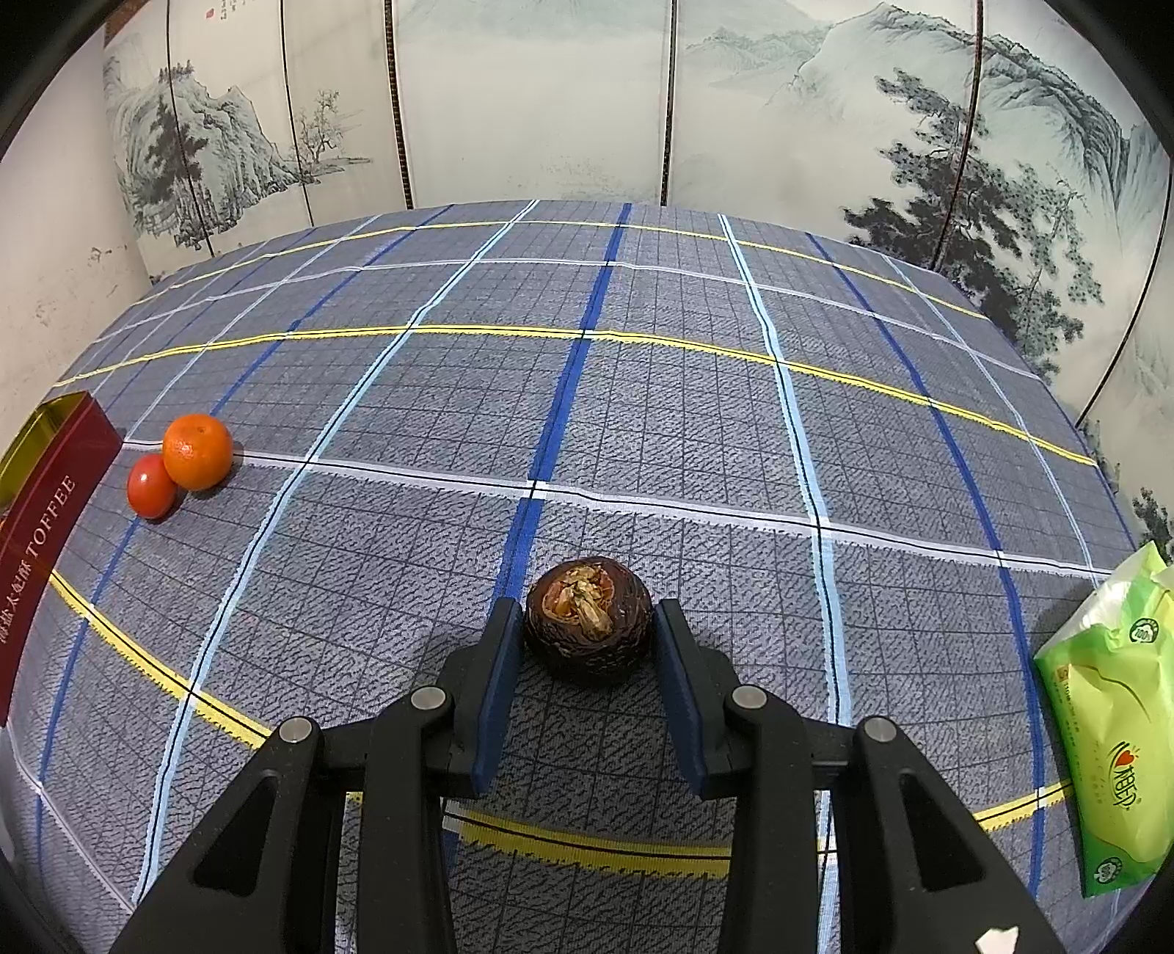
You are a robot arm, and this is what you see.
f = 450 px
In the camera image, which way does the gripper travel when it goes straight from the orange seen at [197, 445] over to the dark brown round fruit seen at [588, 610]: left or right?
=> right
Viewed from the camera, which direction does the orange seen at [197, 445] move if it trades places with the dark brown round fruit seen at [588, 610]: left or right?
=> right
